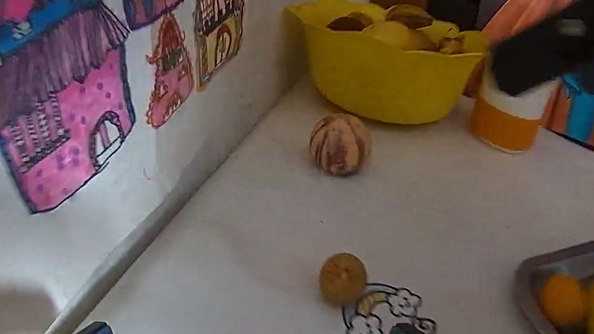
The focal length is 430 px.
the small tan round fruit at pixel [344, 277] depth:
0.222 m
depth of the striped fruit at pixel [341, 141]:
0.315 m
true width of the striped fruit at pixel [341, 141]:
0.049 m
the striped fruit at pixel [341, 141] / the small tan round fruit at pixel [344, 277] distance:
0.131 m
